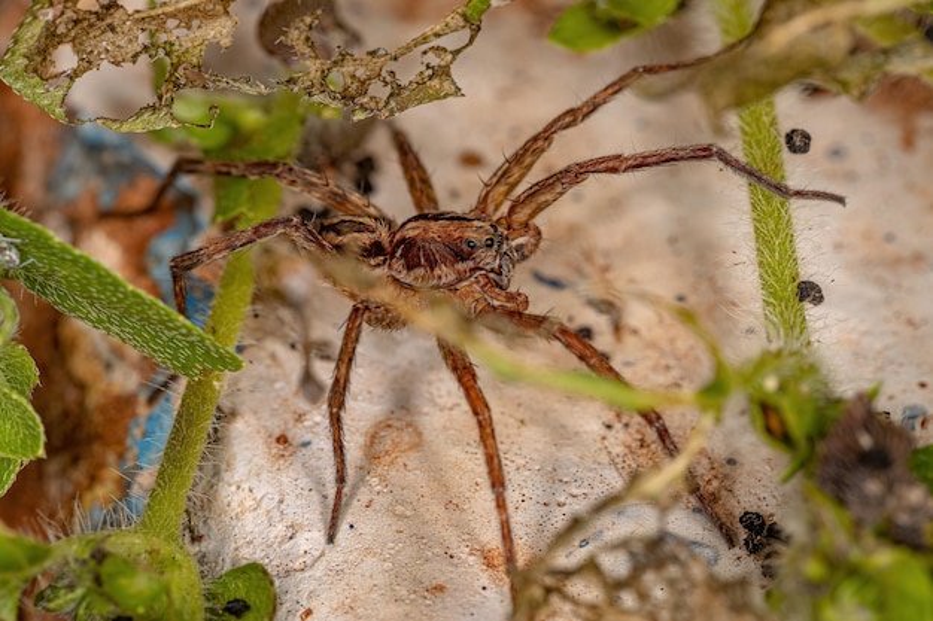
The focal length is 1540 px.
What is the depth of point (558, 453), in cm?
11.4
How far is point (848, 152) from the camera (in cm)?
13.3
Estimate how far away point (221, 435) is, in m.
0.118
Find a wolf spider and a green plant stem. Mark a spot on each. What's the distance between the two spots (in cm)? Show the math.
Wolf spider: at (455, 262), depth: about 12.5 cm
Green plant stem: at (210, 381), depth: about 11.5 cm
Gap in the image plane: about 2.1 cm
Depth gap = 12.5 - 11.5 = 1.0 cm
Straight-line distance = sqrt(gap in the image plane^2 + depth gap^2) = sqrt(2.1^2 + 1.0^2) = 2.3 cm
